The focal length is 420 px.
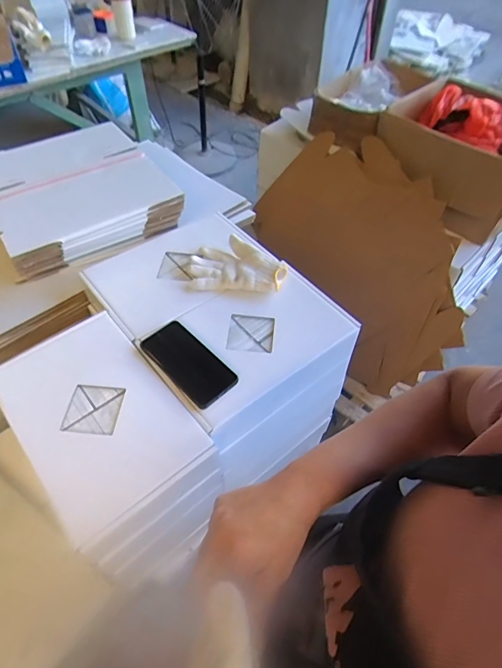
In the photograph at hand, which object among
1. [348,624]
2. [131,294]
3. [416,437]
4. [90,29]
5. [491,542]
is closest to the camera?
[491,542]

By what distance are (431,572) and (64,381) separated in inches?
23.84

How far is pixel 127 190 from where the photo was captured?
35.47 inches

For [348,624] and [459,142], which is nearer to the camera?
[348,624]

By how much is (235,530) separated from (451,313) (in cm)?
117.0

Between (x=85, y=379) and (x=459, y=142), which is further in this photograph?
(x=459, y=142)

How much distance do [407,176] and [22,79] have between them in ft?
4.58

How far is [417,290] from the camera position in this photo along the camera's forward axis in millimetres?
1325

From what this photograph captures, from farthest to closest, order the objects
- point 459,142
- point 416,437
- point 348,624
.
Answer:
point 459,142
point 416,437
point 348,624

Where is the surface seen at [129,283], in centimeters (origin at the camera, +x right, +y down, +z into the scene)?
(-23.3, -9.7, 81.2)

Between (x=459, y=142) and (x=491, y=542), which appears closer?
(x=491, y=542)

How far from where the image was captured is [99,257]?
915 mm

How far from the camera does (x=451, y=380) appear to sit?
17.55 inches

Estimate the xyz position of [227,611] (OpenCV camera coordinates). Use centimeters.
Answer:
(-1.6, 19.2, 29.4)

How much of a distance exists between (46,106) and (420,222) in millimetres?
1685

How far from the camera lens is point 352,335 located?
29.38 inches

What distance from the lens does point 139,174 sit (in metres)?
0.90

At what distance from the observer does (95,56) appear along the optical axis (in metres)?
1.73

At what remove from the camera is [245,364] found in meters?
0.71

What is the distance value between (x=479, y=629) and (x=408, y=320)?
4.010 feet

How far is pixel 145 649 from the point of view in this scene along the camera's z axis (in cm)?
100.5

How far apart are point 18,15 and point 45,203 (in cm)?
106.2

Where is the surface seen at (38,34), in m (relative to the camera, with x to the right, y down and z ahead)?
(-0.748, -1.056, 1.497)
